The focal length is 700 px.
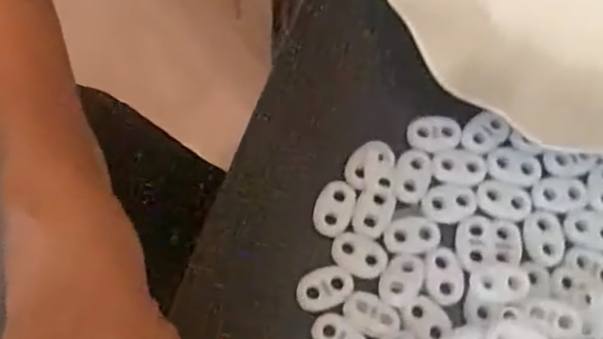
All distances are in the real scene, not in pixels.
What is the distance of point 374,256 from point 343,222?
0.73 inches

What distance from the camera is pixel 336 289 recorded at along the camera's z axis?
275 millimetres

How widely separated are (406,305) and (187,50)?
1031 millimetres

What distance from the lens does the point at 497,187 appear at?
291 millimetres

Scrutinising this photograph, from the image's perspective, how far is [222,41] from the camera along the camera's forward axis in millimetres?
1196

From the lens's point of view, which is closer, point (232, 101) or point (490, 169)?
point (490, 169)

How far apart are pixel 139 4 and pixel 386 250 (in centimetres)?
102.3

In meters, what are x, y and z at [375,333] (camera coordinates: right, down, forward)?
(0.028, 0.062, 0.268)

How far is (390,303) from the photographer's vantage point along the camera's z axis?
271 millimetres

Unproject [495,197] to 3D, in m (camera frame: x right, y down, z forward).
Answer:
(0.079, 0.011, 0.289)

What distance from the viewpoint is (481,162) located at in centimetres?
29.2

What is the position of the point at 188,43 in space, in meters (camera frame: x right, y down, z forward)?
(-0.199, -0.221, 1.224)

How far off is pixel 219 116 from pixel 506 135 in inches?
41.16

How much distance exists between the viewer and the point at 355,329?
0.270 meters

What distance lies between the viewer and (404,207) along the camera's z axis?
11.28 inches

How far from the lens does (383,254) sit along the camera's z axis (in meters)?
0.280

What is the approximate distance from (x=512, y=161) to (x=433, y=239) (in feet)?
0.158

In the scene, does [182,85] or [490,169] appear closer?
[490,169]

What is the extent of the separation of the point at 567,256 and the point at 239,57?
3.208ft

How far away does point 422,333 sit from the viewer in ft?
0.895
